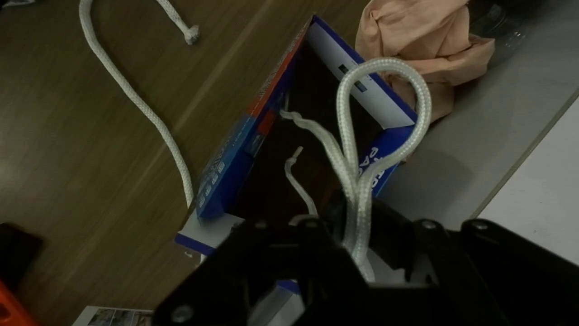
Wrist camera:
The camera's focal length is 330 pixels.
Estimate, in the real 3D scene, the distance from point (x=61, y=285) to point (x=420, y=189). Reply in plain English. A straight line from point (x=61, y=285) to point (x=420, y=189) would be 0.622 m long.
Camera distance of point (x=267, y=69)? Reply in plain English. Point (x=267, y=69) has a depth from the camera of 0.552 m.
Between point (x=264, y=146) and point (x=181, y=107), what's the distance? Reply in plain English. The segment joining point (x=264, y=146) and point (x=181, y=107) has a length of 0.150 m.
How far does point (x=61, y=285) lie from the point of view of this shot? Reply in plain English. From the viewpoint of this photo, point (x=61, y=285) is 0.571 m away.
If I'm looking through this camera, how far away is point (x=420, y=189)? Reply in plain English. In this image, the depth of point (x=420, y=189) is roughly 0.514 m.
